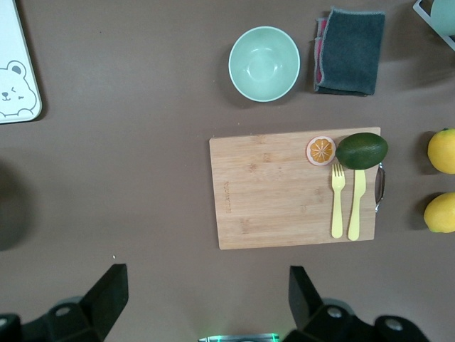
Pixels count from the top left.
If a slot were cut just big enough for the orange slice located at x=321, y=146 to pass through lying flat, could the green bowl located at x=264, y=58 also pass through it?
No.
After a quarter turn to the left, which edge would the orange slice located at x=321, y=146 be closer to, the bottom or top?
Top.
Which side edge of the image is the orange slice located at x=321, y=146 close to, left or right?
Right.
